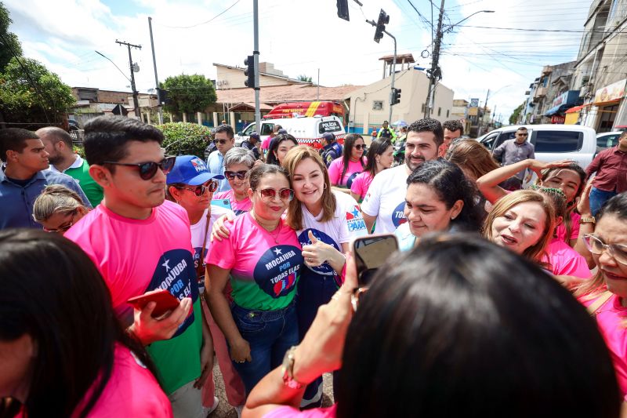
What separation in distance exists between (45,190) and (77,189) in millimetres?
1028

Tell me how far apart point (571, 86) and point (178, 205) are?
40295 millimetres

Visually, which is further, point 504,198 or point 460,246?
point 504,198

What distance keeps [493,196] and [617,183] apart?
13.0ft

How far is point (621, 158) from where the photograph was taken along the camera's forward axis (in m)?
4.93

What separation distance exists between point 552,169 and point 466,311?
3.31 meters

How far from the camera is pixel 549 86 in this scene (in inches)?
1649

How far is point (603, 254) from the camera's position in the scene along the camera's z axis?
130 centimetres

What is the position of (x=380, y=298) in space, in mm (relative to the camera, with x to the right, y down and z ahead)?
(130, 173, 567)

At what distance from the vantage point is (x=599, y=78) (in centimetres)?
1897

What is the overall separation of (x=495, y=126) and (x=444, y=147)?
7126 centimetres

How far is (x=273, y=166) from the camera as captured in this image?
82.9 inches

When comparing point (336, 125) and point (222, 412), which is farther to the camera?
point (336, 125)

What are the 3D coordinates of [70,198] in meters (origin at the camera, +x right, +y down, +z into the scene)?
(-1.79, -0.07, 2.15)

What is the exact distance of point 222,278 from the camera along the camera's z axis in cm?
191

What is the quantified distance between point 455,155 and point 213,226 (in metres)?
2.74

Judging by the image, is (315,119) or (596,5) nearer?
(315,119)

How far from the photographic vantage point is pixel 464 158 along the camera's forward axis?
3268 millimetres

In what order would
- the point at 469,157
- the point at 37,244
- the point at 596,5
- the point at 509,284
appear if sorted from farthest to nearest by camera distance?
the point at 596,5
the point at 469,157
the point at 37,244
the point at 509,284

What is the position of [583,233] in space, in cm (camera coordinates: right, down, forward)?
(228, 21, 248)

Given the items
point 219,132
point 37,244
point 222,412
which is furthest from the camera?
point 219,132

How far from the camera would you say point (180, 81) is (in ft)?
100

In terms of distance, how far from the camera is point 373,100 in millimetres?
28422
